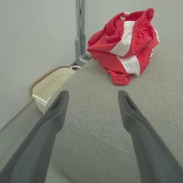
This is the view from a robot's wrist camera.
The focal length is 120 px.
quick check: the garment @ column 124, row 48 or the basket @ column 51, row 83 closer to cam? garment
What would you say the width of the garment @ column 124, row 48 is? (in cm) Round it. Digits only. 15
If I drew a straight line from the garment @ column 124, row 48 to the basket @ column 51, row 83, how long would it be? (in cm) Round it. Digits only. 55
